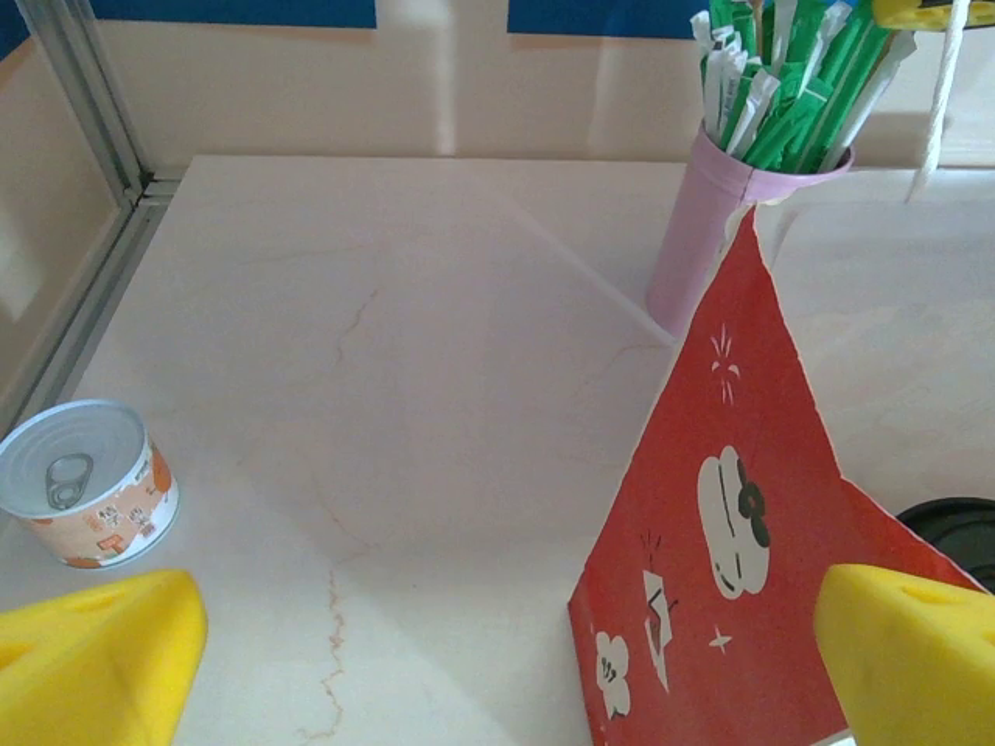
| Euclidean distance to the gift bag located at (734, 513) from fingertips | 7.9 centimetres |
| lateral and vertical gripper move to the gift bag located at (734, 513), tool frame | right: 5.6 centimetres, down: 2.4 centimetres |
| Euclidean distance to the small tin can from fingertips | 30.8 centimetres |
